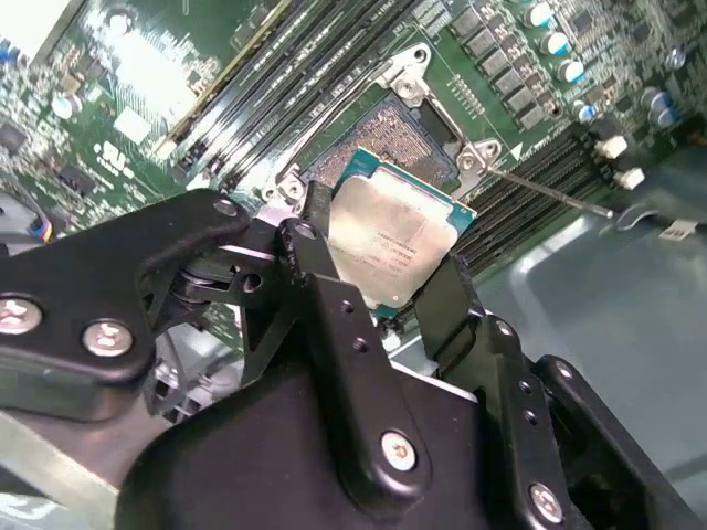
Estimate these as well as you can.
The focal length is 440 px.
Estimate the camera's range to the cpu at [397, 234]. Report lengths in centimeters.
The cpu at [397, 234] sits about 14.2 centimeters away.

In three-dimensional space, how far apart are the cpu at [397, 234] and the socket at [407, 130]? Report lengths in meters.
0.080 meters or so.

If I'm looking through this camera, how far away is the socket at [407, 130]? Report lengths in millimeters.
The socket at [407, 130] sits about 202 millimeters away.

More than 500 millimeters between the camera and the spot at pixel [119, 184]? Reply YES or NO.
NO

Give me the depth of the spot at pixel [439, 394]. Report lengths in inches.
3.5 inches from the camera.

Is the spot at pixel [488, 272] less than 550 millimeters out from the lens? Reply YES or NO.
YES

